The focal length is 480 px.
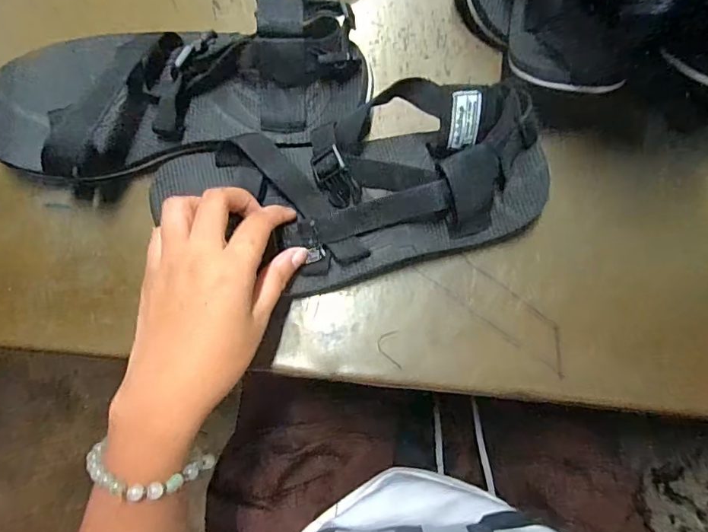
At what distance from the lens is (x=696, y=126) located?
0.361 meters

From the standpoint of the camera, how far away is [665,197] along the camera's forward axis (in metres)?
0.366

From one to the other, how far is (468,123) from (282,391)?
306 millimetres

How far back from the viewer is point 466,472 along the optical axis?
0.438m

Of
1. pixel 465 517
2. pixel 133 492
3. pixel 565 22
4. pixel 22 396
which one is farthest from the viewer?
pixel 22 396

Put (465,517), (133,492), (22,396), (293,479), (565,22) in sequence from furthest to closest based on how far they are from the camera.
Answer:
1. (22,396)
2. (293,479)
3. (465,517)
4. (565,22)
5. (133,492)

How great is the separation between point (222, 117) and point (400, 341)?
8.04 inches

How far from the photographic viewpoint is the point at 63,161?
31.2 centimetres

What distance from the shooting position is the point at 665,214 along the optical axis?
0.366 meters

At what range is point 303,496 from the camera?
0.429m

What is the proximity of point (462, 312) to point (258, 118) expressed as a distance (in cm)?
20.4

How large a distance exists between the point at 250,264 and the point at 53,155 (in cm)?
15.6

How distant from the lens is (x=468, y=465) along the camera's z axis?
0.444 m

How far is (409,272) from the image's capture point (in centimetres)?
34.7

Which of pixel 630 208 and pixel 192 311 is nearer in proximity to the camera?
pixel 192 311

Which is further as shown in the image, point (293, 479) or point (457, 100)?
point (293, 479)

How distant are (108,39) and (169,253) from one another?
194 mm

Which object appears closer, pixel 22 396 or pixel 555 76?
pixel 555 76

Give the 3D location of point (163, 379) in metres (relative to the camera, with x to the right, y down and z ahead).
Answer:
(-0.099, 0.059, 0.246)

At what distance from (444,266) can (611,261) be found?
13.0 cm

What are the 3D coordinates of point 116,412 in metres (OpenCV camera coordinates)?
(-0.126, 0.078, 0.253)

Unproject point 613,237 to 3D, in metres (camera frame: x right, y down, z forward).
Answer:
(0.198, -0.021, 0.364)

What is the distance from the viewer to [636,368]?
0.347 meters
